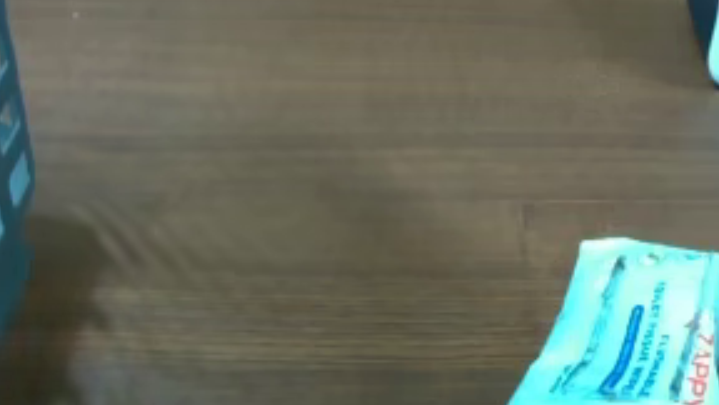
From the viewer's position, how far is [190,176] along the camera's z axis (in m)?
0.403

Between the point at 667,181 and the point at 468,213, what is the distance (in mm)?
108

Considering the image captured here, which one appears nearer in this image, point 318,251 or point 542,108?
point 318,251

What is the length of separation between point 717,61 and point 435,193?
0.676 feet

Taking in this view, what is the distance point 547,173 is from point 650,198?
0.171 ft

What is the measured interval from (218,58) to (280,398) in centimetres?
25.4

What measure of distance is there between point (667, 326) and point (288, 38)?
1.039ft

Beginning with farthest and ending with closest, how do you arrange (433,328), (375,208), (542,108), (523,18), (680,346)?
(523,18) > (542,108) > (375,208) > (433,328) > (680,346)

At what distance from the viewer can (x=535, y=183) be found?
0.395 metres

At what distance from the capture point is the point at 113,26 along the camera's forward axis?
523 mm

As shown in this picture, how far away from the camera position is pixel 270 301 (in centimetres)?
33.4

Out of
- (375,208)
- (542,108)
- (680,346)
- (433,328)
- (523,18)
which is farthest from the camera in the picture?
(523,18)

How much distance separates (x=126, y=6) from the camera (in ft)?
1.786

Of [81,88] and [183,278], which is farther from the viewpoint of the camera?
[81,88]

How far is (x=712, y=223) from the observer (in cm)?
36.9

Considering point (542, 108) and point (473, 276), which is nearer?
point (473, 276)

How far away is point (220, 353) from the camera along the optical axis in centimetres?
31.3

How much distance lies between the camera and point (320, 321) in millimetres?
326

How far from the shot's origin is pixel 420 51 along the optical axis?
0.500 meters

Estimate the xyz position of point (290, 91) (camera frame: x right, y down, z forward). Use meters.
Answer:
(-0.036, -0.061, 0.463)

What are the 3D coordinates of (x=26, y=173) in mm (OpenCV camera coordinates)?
(-123, -10, 326)

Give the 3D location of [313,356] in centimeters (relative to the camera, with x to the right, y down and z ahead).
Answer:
(-1.7, 5.9, 31.1)

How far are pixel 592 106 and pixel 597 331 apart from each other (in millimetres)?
204
